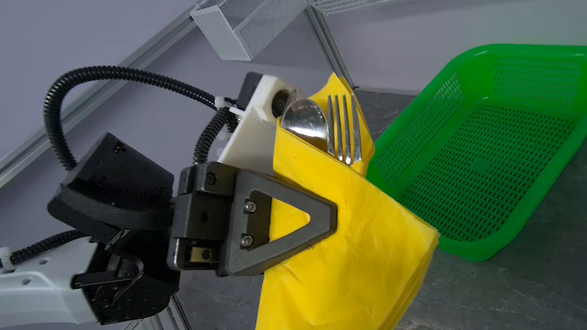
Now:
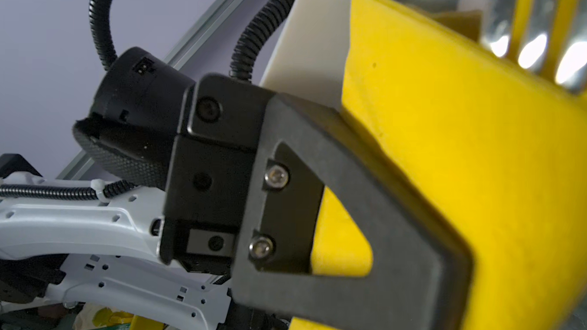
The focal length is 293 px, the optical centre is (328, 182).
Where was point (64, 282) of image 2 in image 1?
out of view
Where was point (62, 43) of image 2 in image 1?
out of view
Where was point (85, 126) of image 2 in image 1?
moved
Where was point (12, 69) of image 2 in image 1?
out of view
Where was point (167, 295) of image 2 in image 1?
out of view
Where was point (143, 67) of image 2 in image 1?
moved
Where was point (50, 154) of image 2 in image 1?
out of view
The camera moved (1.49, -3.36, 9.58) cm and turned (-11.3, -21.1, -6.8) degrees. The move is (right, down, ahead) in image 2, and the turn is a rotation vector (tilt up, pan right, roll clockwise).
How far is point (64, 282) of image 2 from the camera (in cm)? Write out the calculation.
In image 1: out of view, so can't triangulate
Depth by eye ≈ 30.0 cm
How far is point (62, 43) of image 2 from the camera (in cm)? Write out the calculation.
In image 1: out of view, so can't triangulate
Depth by eye ≈ 47.0 cm
